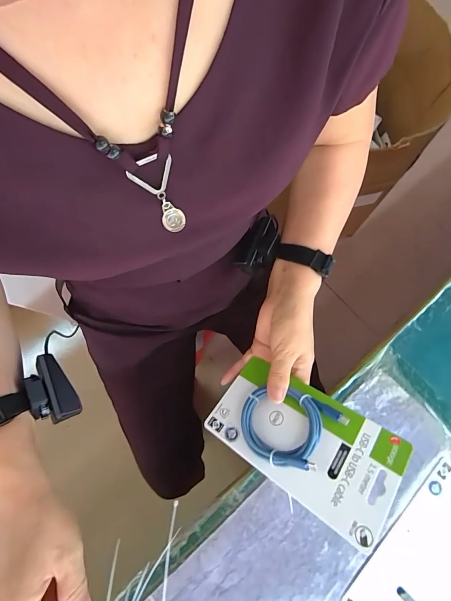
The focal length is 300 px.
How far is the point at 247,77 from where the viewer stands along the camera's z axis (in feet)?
0.596

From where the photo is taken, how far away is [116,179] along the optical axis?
196 mm

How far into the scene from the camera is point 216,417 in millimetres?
331

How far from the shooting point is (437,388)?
1.105ft

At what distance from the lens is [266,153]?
21.9 cm

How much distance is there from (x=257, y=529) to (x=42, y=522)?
0.198 metres

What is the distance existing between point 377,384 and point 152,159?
12.71 inches

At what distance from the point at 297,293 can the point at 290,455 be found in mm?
160

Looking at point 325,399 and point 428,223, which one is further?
point 428,223

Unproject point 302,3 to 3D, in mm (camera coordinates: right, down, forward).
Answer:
(40, -156, 157)

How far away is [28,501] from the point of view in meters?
0.245

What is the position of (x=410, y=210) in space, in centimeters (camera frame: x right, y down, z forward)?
(97.2, -47.6, 157.5)

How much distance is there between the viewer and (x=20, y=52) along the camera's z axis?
0.442ft

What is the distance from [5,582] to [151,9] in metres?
0.373

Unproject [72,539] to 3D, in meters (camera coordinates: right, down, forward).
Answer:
(-0.126, 0.197, 0.246)

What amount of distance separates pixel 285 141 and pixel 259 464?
286 millimetres

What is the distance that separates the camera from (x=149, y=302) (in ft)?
1.394

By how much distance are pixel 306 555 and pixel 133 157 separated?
0.390 meters

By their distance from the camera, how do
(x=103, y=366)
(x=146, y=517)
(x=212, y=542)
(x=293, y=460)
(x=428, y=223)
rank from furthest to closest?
1. (x=428, y=223)
2. (x=146, y=517)
3. (x=103, y=366)
4. (x=212, y=542)
5. (x=293, y=460)

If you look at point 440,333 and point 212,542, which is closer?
point 212,542

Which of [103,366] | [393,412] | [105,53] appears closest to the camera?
[105,53]

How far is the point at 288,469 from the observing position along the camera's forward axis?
28.4 centimetres

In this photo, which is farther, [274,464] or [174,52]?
[274,464]
